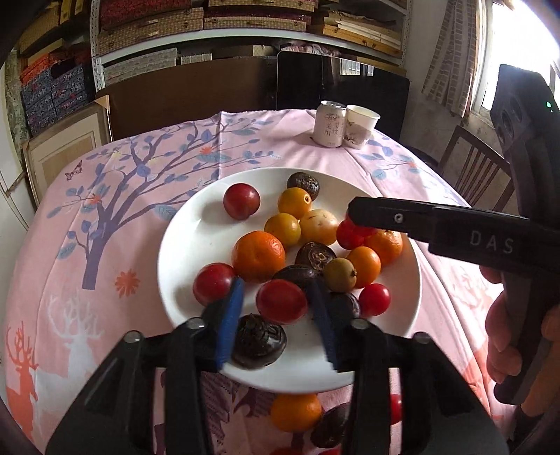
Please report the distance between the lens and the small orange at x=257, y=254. Approx. 6.7 inches.
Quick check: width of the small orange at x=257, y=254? Approx. 1.7 inches.
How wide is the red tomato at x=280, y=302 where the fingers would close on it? Approx. 1.2 inches.
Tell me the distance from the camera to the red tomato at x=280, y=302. Approx. 4.7 inches.
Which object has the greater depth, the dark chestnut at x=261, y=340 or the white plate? The white plate.
